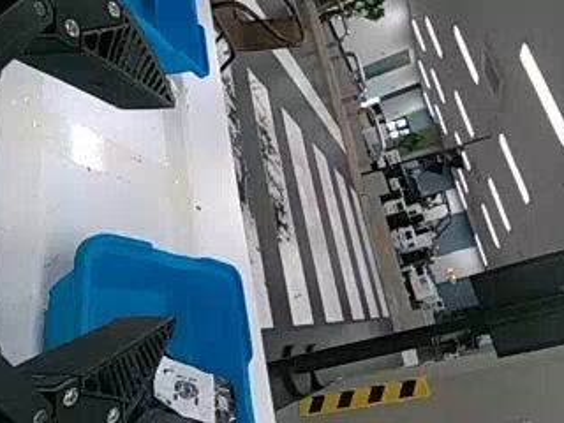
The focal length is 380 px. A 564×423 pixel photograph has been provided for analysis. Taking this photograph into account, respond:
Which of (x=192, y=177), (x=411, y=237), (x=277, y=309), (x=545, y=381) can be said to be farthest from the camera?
(x=411, y=237)

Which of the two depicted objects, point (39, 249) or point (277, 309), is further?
point (277, 309)

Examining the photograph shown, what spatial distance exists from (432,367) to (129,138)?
8.203ft

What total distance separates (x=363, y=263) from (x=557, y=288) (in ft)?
13.94

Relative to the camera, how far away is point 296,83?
5.13m

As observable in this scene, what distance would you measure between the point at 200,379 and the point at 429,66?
8034 mm

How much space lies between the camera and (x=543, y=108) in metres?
4.19

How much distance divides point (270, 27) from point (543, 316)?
6.141ft

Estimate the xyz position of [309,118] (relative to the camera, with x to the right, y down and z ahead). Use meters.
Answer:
(0.375, -1.244, 5.125)

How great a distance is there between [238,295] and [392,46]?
798.6 centimetres

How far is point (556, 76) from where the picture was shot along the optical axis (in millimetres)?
3671

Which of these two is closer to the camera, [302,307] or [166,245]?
[166,245]

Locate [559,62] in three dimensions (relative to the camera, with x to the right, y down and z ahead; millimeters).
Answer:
(2713, -1460, 3498)

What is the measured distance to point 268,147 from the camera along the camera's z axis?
10.846 ft

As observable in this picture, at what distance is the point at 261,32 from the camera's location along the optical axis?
2097mm

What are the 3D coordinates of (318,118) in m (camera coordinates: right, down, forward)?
(0.554, -1.396, 5.742)

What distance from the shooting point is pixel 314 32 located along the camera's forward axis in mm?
7351

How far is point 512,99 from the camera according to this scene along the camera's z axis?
204.76 inches

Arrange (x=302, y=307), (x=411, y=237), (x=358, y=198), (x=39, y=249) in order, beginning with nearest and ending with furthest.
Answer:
1. (x=39, y=249)
2. (x=302, y=307)
3. (x=358, y=198)
4. (x=411, y=237)

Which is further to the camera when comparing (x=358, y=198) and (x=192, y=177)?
(x=358, y=198)

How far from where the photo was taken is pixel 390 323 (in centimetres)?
621.8

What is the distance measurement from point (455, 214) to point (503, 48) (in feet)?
14.75

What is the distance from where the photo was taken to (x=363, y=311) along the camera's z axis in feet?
15.42
